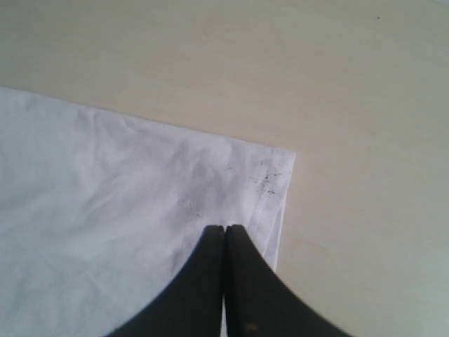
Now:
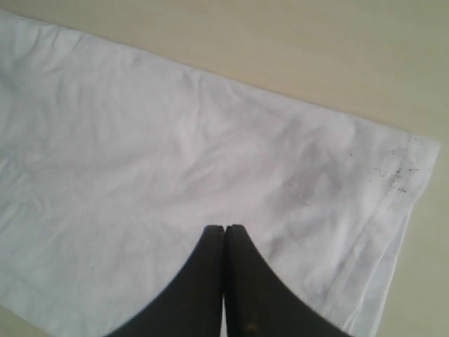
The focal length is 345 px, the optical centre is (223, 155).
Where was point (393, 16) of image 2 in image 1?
[252, 59]
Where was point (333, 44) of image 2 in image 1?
[209, 82]
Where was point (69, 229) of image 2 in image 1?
out of view
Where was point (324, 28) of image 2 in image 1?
[200, 70]
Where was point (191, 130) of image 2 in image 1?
[89, 163]
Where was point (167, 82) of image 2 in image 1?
[63, 121]
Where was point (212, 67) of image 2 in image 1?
[106, 105]
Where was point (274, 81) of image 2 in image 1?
[163, 114]
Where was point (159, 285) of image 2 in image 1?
[64, 318]
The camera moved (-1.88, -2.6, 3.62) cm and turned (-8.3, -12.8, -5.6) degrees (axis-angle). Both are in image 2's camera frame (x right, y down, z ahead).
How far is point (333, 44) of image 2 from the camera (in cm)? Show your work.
Same point in image 1: (209, 82)
Lens distortion: small
Corrected for the turn = (209, 82) rotated by (8.3, 12.8, 5.6) degrees = (298, 28)
Disparity in x = 298 − 333 = -35 px
Pixels from centre = 298 − 223 = 75 px
Depth = (focal length × move right − pixels from centre × move ahead) ÷ disparity = (345 × (-1.88) − 75 × 3.62) ÷ (-35) = (-648.6 − 271.5) ÷ (-35) = -920.1 ÷ (-35) = 26.3 cm
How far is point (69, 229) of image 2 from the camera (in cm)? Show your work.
Same point in image 1: out of view, so can't triangulate
Depth by eye ≈ 28.3 cm
